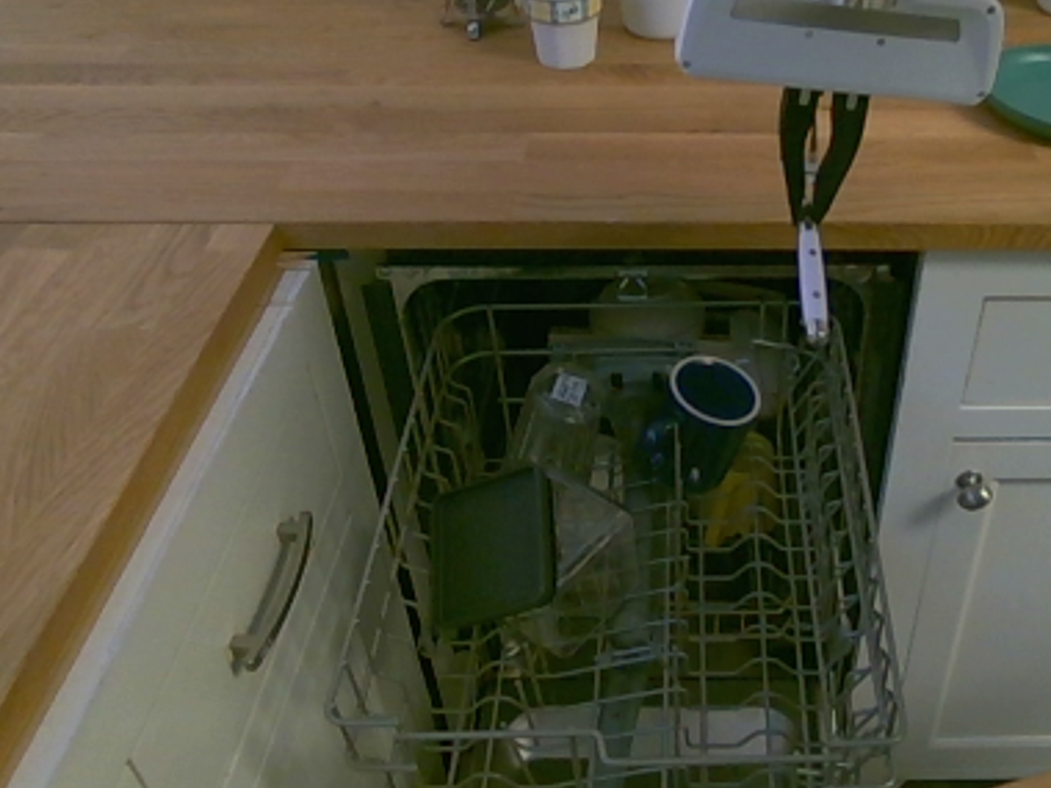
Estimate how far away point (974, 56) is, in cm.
67.6
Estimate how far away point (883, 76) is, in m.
0.682
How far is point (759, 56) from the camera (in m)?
0.674
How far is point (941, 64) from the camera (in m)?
0.679
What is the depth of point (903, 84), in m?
0.685
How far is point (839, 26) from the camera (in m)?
0.667
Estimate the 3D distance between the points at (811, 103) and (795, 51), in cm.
4.0
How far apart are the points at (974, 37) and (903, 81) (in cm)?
4.9
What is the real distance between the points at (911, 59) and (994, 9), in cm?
5.5
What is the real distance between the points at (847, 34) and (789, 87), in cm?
4.9
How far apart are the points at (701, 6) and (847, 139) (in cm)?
13.1
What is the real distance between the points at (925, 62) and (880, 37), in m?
0.033
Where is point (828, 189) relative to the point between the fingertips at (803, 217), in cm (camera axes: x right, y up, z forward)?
1.4, 1.6, -2.3
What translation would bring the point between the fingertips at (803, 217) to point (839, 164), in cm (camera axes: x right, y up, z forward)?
2.0, 3.1, -3.3
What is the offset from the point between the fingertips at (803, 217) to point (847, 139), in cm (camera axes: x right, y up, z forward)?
2.4, 4.6, -4.2
